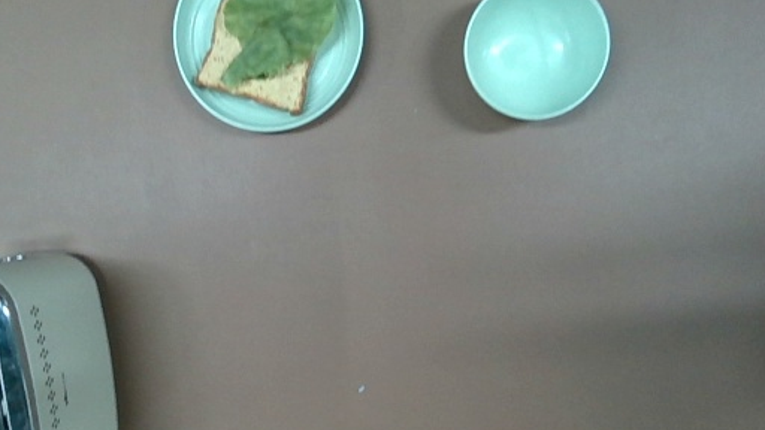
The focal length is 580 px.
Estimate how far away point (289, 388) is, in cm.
65.5
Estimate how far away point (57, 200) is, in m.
0.657
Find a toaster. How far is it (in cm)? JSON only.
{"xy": [6, 333], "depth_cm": 49.1}
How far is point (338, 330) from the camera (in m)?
0.643
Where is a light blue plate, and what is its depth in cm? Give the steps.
Pixel: (338, 57)
Opposite edges: (174, 32), (363, 32)
Size in pixels = 363 - 174 = 189 px
Physical size ≈ 19.8 cm
Distance = focal length * physical size / size in pixels = 580 * 19.8 / 189 = 60.8 cm
